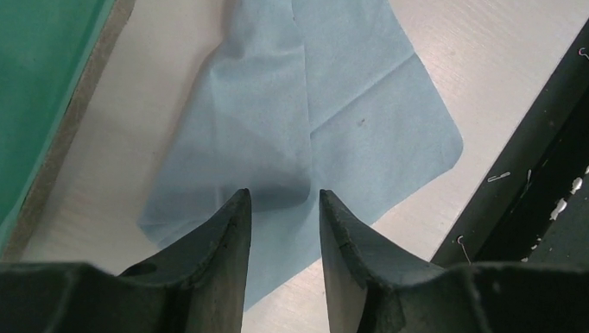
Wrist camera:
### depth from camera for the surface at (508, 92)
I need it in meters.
0.163m from the camera.

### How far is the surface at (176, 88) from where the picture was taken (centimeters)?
Roughly 14.5cm.

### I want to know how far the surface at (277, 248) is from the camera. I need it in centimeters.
The camera is 16.5cm from the surface at (277, 248).

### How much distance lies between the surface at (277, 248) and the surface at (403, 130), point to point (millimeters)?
roughly 75mm

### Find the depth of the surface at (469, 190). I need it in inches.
Looks like 6.7in.

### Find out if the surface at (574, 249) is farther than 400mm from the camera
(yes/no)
No.

